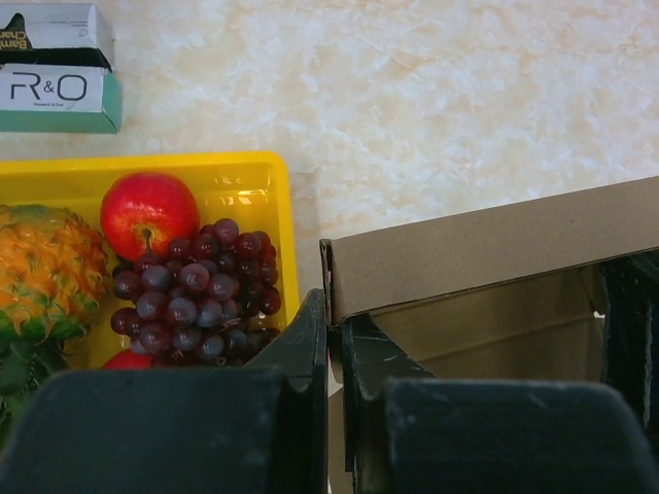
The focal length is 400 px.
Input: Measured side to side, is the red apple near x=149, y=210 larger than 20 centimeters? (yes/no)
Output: No.
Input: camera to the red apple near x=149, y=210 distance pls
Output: Roughly 30.6 centimeters.
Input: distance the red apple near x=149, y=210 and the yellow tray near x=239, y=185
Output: Roughly 10.1 centimeters.
